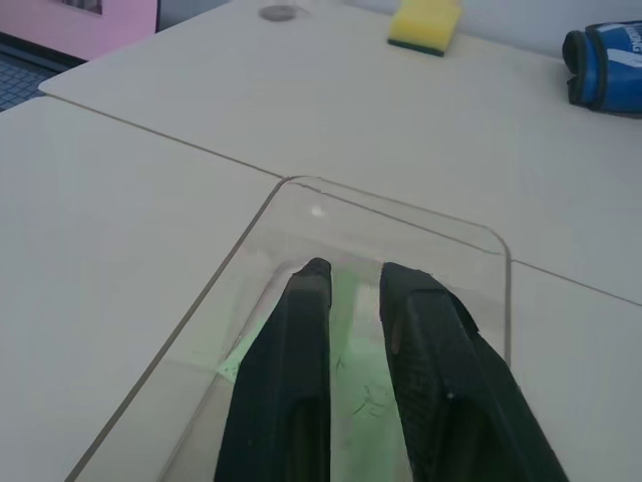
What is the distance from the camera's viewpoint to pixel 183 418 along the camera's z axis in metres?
0.161

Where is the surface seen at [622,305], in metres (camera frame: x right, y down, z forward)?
(0.182, 0.038, 0.235)

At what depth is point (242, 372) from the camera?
6.5cm

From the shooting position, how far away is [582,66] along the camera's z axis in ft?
1.378

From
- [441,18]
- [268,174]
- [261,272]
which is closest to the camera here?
[261,272]

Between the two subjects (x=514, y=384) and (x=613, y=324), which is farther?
(x=613, y=324)

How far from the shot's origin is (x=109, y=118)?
318 millimetres

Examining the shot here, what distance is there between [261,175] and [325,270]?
0.200 meters

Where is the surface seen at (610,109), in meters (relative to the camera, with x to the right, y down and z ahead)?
(0.315, -0.146, 0.425)

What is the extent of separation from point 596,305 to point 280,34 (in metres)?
0.448

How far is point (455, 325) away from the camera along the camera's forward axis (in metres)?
0.068

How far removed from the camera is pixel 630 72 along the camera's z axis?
1.318 feet

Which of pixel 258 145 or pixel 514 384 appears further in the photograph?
pixel 258 145

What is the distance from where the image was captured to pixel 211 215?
0.795 ft

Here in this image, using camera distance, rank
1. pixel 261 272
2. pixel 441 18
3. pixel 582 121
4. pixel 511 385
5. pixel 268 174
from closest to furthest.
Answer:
pixel 511 385 < pixel 261 272 < pixel 268 174 < pixel 582 121 < pixel 441 18

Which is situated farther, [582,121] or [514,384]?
[582,121]

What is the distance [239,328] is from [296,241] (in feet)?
0.211

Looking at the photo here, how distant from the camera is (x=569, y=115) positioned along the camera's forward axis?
414 mm

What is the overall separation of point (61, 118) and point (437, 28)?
411 millimetres

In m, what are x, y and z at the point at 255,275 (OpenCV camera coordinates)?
(-0.036, 0.017, 0.213)

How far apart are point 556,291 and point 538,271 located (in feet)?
0.054

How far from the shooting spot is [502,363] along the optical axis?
6.6 cm

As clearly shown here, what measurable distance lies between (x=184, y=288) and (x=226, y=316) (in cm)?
2.8
